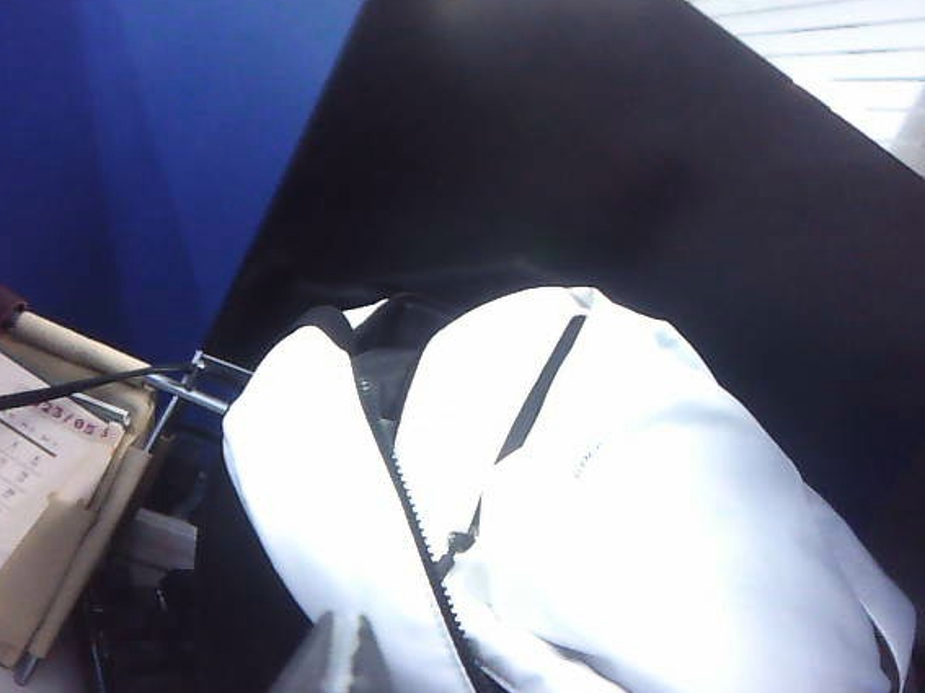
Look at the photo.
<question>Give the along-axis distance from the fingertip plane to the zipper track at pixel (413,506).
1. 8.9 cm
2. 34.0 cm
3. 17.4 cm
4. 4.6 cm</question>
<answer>3</answer>
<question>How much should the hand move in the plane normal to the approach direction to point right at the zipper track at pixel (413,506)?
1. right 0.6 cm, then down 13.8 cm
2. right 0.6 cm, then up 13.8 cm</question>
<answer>1</answer>
